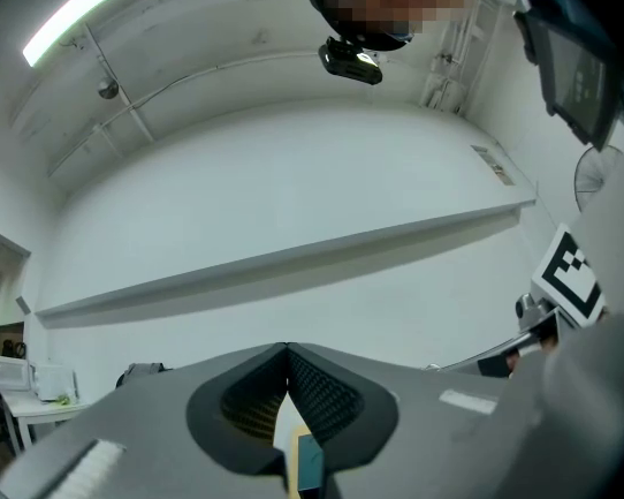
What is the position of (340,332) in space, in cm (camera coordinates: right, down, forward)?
(14.0, 39.2, 77.2)

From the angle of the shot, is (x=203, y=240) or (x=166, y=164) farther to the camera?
(x=166, y=164)

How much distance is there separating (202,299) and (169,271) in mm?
226

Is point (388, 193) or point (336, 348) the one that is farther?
point (388, 193)

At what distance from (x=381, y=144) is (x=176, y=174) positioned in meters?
1.562

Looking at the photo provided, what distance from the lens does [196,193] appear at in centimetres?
92.4

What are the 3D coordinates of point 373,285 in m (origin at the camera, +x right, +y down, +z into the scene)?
(0.330, 0.186, 0.897)

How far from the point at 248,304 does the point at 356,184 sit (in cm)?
89.0

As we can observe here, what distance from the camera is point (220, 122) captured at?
136.8 cm

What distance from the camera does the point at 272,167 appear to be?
1.029 m

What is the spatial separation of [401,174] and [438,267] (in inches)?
25.13

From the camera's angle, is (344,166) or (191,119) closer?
(344,166)

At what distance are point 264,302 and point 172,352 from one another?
578mm

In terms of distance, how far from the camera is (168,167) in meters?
1.060

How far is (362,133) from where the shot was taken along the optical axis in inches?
50.85

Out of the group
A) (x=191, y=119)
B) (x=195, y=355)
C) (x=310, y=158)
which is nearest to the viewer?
(x=195, y=355)

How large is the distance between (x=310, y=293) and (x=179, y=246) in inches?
28.76

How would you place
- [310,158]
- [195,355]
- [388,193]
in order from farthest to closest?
1. [310,158]
2. [388,193]
3. [195,355]

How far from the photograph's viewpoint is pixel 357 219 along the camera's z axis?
2.837 feet

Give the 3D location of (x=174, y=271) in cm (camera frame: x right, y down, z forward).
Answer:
(-66.5, 9.8, 68.6)

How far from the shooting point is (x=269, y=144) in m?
1.158

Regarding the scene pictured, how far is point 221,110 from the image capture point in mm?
1409

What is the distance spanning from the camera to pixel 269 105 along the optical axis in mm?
1534
